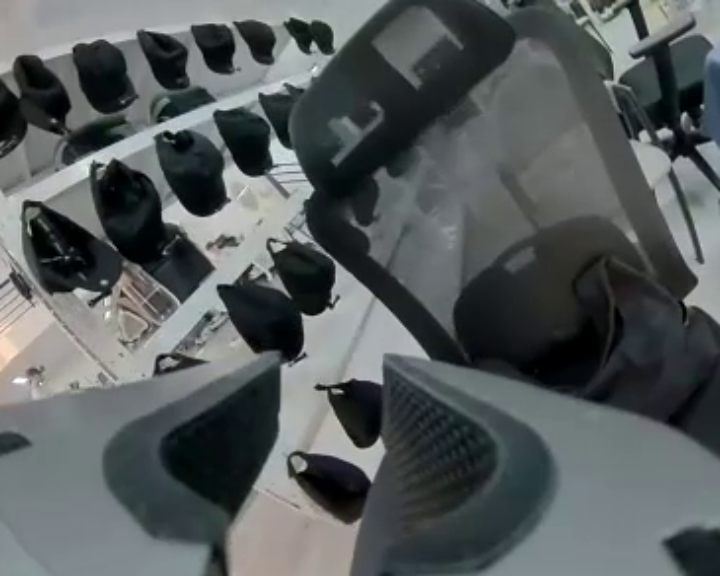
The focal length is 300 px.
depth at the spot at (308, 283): 31.4 inches
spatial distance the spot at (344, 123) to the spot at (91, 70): 30.0 inches
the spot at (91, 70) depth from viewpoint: 18.4 inches
